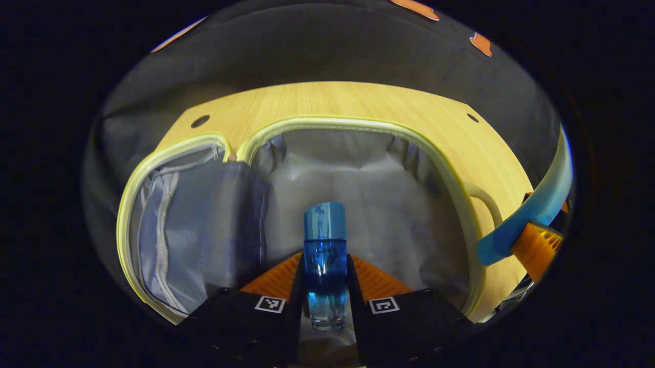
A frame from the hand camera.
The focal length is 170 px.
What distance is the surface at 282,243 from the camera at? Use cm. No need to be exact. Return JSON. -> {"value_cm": 16}
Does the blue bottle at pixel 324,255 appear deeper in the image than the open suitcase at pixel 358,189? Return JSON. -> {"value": false}
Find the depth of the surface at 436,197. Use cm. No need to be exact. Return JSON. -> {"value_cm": 16}
